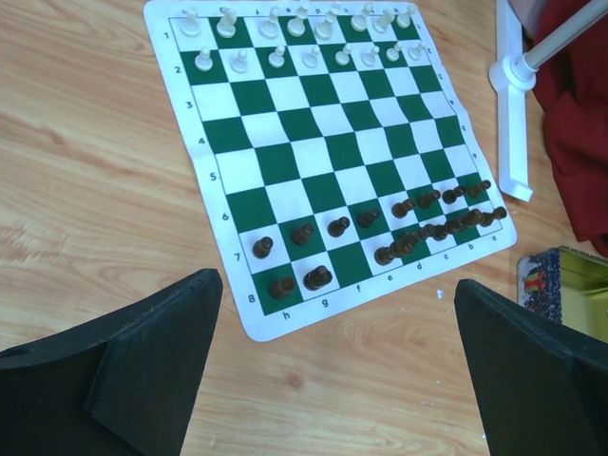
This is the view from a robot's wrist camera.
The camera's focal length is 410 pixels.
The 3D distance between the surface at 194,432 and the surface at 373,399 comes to 151 mm.
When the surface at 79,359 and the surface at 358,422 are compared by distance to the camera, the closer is the surface at 79,359.
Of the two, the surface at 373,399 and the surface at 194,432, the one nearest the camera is the surface at 194,432.
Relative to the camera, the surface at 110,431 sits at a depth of 83 mm.
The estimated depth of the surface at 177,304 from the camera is 114 mm.
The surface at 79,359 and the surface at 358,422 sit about 320 mm from each other.
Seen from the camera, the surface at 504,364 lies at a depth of 99 mm.
